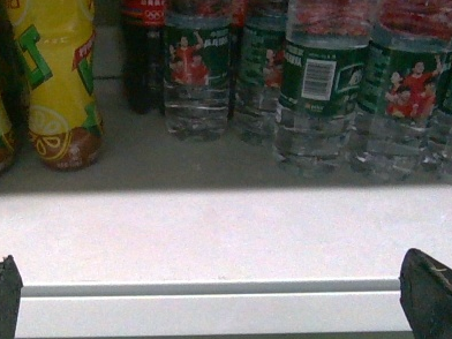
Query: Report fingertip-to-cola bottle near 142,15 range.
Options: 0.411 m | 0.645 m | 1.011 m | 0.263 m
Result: 0.411 m
